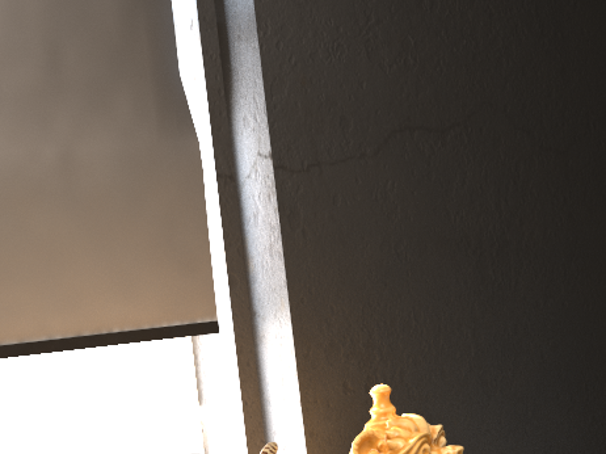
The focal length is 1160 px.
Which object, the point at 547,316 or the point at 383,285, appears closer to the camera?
the point at 383,285

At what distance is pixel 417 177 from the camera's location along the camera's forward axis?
9.23ft

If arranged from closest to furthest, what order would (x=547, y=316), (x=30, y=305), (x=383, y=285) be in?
(x=30, y=305)
(x=383, y=285)
(x=547, y=316)

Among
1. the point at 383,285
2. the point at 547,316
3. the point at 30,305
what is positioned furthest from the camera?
the point at 547,316

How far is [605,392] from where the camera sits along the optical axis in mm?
2995

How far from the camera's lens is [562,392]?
2935mm

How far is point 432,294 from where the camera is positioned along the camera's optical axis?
110 inches

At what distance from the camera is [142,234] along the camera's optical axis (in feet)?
8.89

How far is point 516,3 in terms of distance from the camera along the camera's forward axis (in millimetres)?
3003

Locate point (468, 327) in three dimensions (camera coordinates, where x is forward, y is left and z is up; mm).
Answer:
(2834, -391, -239)

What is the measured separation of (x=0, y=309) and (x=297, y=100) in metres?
0.83

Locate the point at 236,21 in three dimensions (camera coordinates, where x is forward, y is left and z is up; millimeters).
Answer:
(2754, 158, 487)

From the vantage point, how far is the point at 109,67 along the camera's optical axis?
2723 millimetres

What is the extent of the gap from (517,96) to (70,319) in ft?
4.07

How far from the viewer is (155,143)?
9.00 feet

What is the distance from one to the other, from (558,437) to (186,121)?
3.89ft

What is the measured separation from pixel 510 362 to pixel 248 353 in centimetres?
63

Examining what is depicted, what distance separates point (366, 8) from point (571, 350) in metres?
0.98

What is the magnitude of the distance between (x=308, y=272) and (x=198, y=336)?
47 cm

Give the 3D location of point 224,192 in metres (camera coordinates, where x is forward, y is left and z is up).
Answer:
(2.82, 0.19, 0.08)

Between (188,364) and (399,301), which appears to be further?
(188,364)

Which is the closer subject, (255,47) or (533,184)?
(255,47)

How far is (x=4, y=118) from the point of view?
2.59 metres
